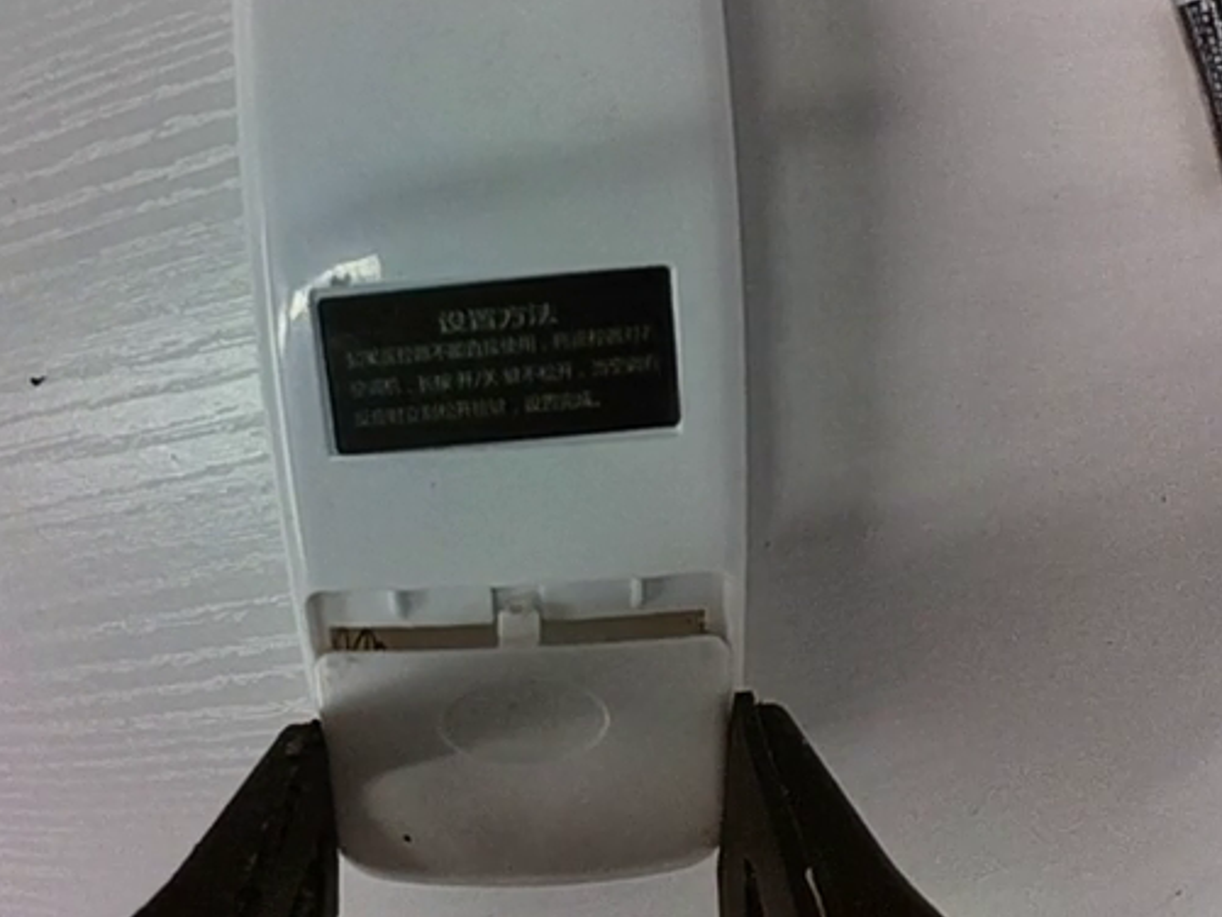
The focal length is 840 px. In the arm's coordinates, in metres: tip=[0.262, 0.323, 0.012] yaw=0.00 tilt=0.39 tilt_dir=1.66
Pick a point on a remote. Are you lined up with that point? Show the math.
Remote: pixel (496, 118)
Going straight down, the gripper lands at: (518, 765)
Gap right in the image ≈ 0.000 m
Gap up in the image ≈ 0.075 m
Image right, in the arm's axes = (cos(yaw), sin(yaw)) = (cos(0.00), sin(0.00)) = (1.000, 0.000)
Image up, in the arm's axes = (-sin(yaw), cos(yaw)) = (0.000, 1.000)
Move = gap right × image right + gap up × image up = 0.000 × (1.000, 0.000) + 0.075 × (0.000, 1.000) = (0.000, 0.075) m
New position = tip + move = (0.262, 0.323) + (0.000, 0.075) = (0.262, 0.398) m
Length of the move = √(0.000² + 0.075²) = 0.075 m
Lined up (within 0.02 m)? 0.075 ≥ 0.02, so no
